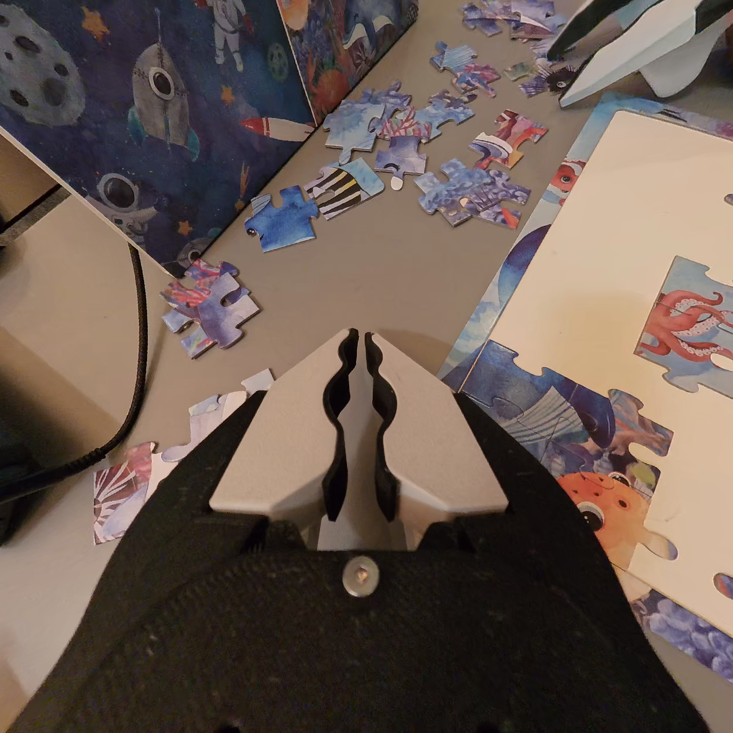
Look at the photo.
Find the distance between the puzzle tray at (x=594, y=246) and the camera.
7.2 inches
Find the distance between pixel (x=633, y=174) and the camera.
7.7 inches
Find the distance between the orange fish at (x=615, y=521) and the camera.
5.4 inches
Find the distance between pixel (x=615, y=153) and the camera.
8.0 inches
